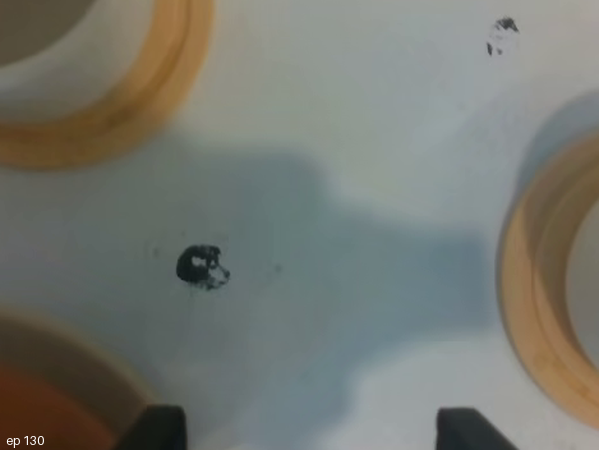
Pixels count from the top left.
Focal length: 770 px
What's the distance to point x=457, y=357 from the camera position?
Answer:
176 mm
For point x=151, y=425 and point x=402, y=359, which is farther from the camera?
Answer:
Point x=402, y=359
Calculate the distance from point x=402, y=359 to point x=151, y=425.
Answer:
78 mm
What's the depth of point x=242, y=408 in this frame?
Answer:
170 mm
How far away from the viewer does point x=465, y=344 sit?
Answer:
176 mm
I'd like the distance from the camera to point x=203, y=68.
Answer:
171 mm
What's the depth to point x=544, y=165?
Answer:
179 mm
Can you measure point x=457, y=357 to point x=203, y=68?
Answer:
86 mm
